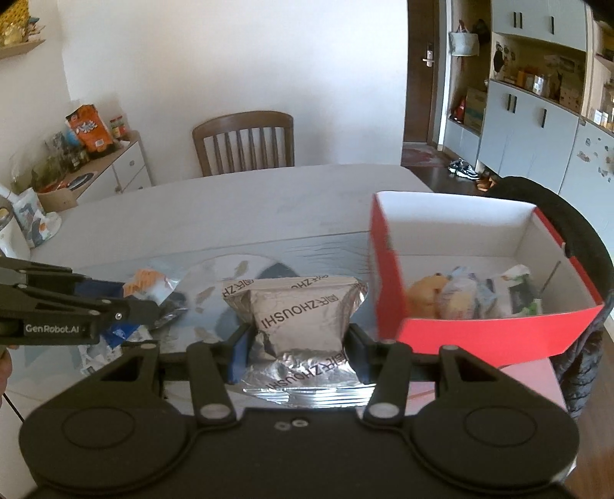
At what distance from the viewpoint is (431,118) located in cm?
269.5

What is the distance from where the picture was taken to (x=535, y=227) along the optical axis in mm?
340

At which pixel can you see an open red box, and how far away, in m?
(495,334), 0.218 m

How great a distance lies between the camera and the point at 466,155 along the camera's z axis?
2375 mm

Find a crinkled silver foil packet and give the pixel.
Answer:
(299, 311)

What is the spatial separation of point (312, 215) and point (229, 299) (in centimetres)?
39.5

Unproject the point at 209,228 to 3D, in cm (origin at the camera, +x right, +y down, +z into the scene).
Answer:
(-17.5, -6.4, 52.0)

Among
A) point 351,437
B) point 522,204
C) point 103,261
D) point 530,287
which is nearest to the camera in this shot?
point 351,437

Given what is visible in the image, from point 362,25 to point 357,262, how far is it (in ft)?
3.794

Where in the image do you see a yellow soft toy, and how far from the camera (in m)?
[426, 291], 0.310 m

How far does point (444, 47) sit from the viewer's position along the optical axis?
200.9cm

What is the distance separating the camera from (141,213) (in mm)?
591

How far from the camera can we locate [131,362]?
0.074m

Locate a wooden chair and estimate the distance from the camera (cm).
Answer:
(245, 141), 123.6 cm

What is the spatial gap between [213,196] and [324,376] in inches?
22.35

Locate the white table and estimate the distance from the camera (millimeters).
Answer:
(250, 207), 564 millimeters

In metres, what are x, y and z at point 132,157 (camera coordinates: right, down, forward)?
(-0.765, -0.472, 1.064)

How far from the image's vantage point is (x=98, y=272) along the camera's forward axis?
44.4 centimetres

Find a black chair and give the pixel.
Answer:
[567, 222]

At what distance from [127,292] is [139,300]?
32 mm

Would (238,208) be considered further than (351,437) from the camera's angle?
Yes

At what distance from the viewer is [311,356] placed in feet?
0.412

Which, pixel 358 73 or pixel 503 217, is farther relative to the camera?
pixel 358 73
